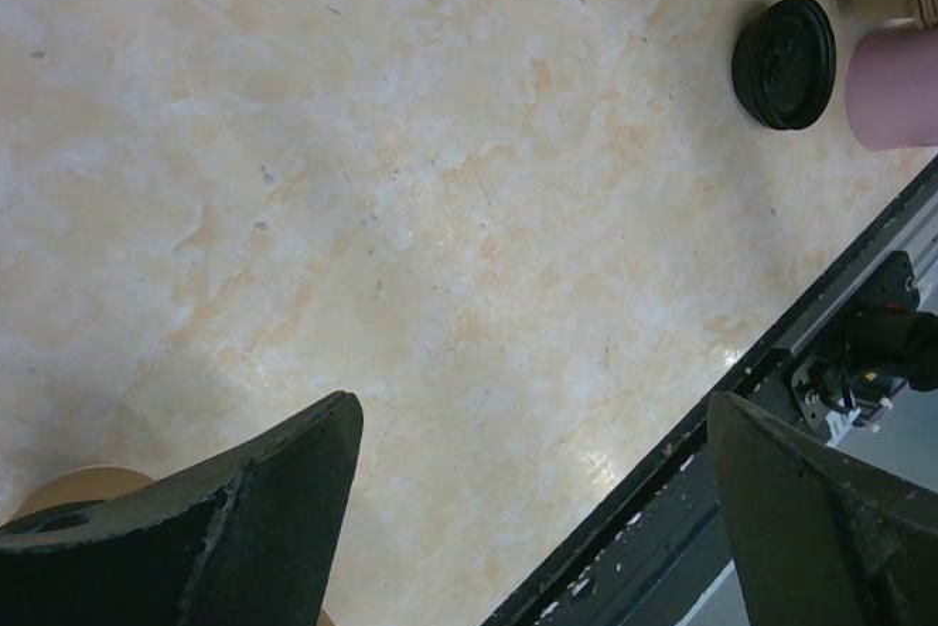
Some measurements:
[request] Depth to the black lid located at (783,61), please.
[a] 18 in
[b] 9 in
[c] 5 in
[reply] a
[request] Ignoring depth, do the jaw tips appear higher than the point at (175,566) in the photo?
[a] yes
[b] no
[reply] a
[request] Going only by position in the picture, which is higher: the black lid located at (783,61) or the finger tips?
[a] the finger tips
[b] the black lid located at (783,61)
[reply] b
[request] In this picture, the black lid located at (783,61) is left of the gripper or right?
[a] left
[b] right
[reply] b
